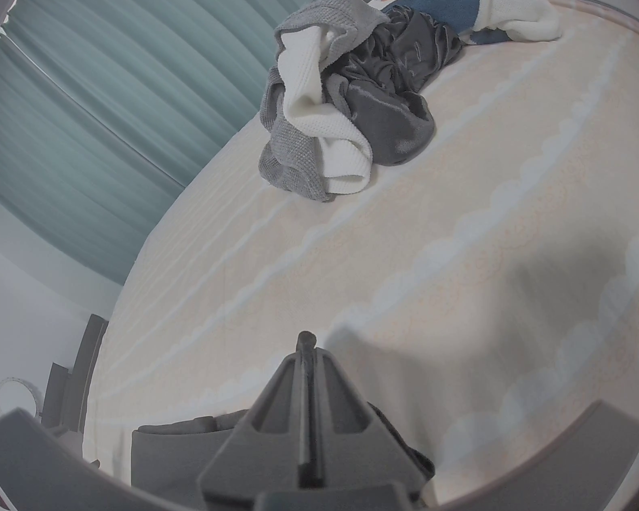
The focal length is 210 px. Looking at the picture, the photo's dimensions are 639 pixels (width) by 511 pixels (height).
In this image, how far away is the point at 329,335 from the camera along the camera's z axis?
0.383ft

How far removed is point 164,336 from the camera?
0.249 meters

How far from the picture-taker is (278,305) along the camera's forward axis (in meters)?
0.151

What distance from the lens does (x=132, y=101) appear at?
2.653 ft

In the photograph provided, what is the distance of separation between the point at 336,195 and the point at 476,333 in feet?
0.462

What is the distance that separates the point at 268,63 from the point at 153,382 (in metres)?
1.505

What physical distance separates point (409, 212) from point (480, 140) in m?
0.079

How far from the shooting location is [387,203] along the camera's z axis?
0.139 meters

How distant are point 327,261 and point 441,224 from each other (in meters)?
0.076

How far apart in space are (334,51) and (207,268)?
0.914 feet

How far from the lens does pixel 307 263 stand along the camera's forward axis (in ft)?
0.511

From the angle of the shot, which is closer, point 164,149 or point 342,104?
point 342,104

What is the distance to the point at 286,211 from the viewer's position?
210 mm

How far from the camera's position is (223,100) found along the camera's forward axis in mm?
1021

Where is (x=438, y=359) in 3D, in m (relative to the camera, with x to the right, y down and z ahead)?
(0.052, 0.046, 0.080)

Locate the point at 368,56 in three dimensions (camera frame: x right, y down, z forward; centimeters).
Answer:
(4.5, -16.8, 13.3)

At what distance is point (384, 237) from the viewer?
0.128 meters

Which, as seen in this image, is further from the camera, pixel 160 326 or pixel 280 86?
pixel 160 326

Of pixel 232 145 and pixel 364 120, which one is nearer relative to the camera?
pixel 364 120

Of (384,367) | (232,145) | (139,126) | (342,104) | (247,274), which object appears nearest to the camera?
(384,367)

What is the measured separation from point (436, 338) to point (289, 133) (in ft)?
0.614

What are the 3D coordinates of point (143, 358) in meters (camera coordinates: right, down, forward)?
(-0.294, 0.179, 0.265)

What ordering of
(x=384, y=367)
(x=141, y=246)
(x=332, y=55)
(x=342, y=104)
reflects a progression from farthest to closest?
(x=141, y=246) > (x=342, y=104) > (x=332, y=55) > (x=384, y=367)
